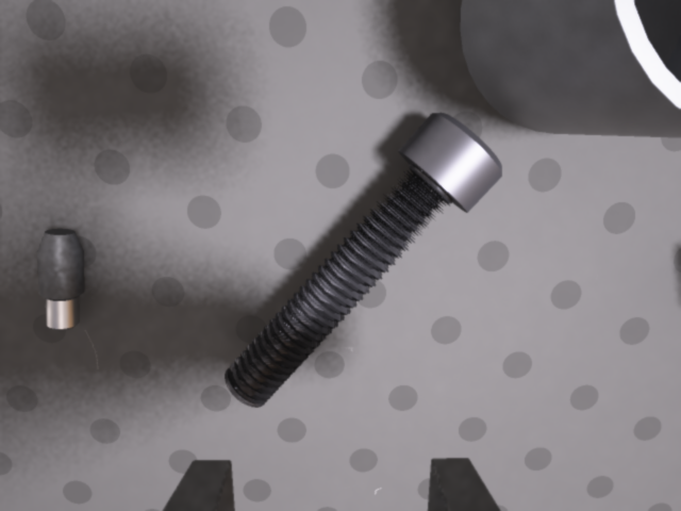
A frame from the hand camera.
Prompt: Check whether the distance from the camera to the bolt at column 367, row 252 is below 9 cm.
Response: No

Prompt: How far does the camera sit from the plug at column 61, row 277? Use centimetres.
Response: Maybe 15.7 cm.

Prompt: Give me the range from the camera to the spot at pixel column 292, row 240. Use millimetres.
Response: Around 170 mm.

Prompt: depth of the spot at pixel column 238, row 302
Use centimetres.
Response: Estimated at 17.6 cm.

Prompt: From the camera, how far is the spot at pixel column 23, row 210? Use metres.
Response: 0.164 m from the camera.

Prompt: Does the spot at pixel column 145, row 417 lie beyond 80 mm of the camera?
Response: Yes

